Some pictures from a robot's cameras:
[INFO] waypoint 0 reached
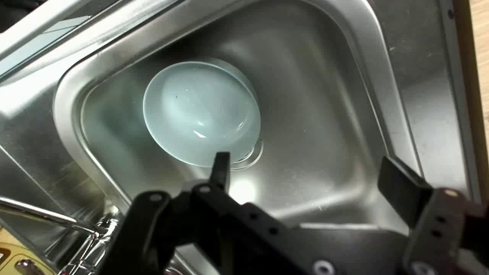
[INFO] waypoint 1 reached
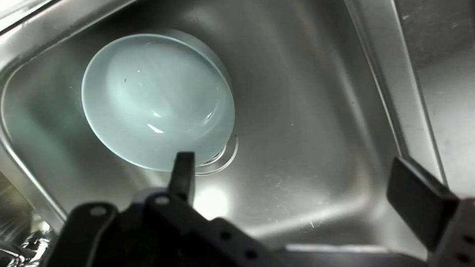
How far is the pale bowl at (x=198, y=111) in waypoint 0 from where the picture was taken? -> about 18.7 inches
